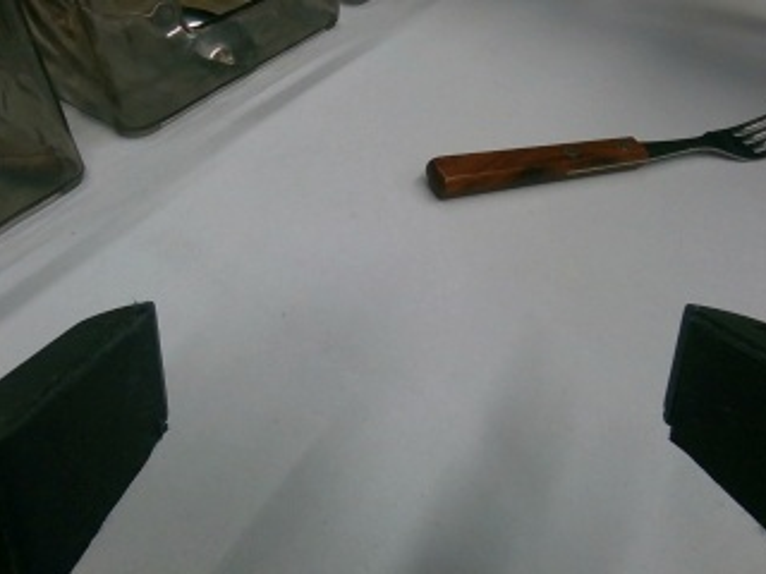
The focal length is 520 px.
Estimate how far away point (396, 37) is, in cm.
28.9
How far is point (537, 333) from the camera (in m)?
0.17
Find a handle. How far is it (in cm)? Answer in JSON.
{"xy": [482, 173], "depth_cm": 20.1}
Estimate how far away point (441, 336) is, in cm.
16.2
